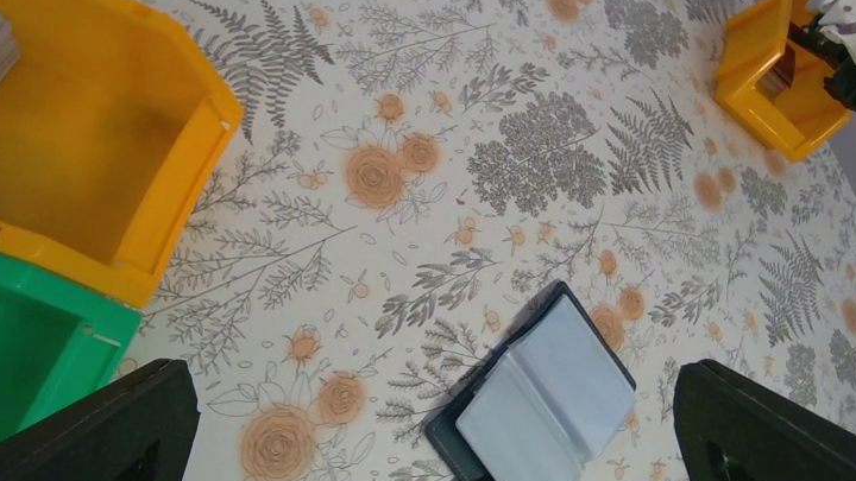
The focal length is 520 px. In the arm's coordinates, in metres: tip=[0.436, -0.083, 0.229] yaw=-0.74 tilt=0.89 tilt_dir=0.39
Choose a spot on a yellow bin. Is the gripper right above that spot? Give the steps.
Yellow bin: at (65, 181)
Going straight down, the gripper lands at: (252, 386)
Error right in the picture ≈ -0.106 m
Error up in the picture ≈ 0.101 m
Picture right, in the arm's axes = (cos(yaw), sin(yaw)) = (cos(-0.74), sin(-0.74)) = (0.738, -0.674)
Picture up, in the arm's axes = (-sin(yaw), cos(yaw)) = (0.674, 0.738)
Move = error right × picture right + error up × picture up = -0.106 × (0.738, -0.674) + 0.101 × (0.674, 0.738) = (-0.010, 0.146) m
New position = tip + move = (0.436, -0.083) + (-0.010, 0.146) = (0.426, 0.063) m
Length of the move = √((-0.010)² + 0.146²) = 0.146 m
Lined up (within 0.02 m)? 0.146 ≥ 0.02, so no
